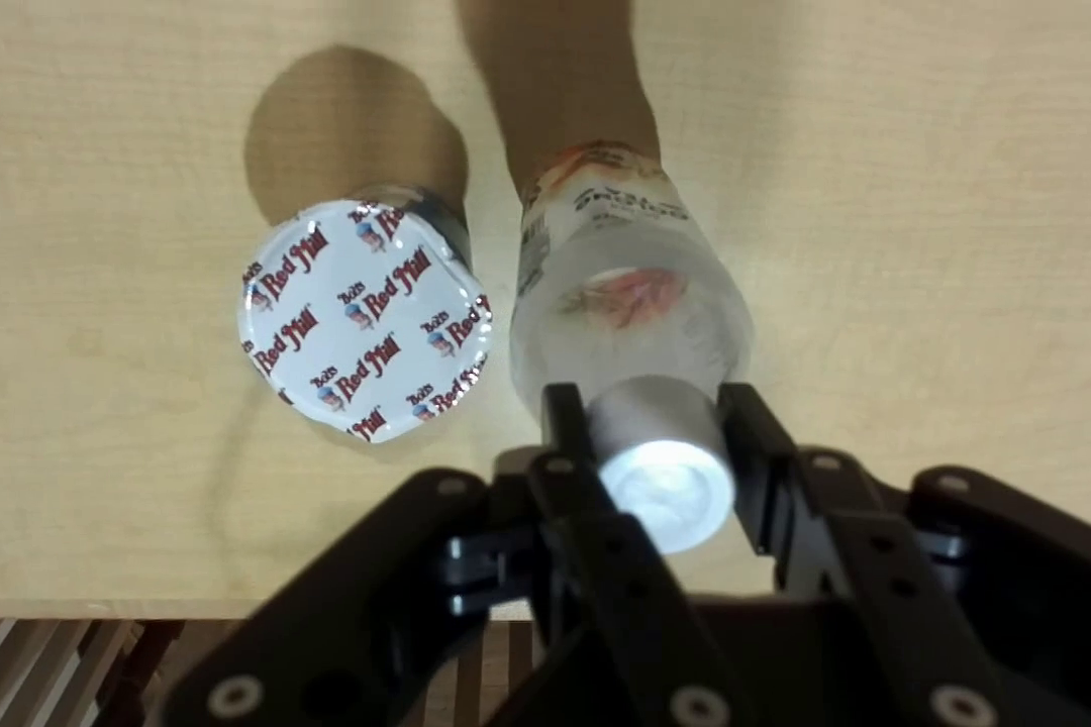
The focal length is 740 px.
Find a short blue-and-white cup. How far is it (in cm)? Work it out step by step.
Position in the image: (364, 321)
Opposite edges: (325, 202), (401, 434)
Apparent span = sqrt((401 - 325)^2 + (434 - 202)^2) = 244 px
True span ≈ 9.8 cm
Depth = focal length * true span / apparent span = 740 * 9.8 / 244 = 29.7 cm
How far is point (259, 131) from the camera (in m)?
0.334
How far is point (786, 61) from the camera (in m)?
0.324
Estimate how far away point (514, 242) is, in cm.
35.8
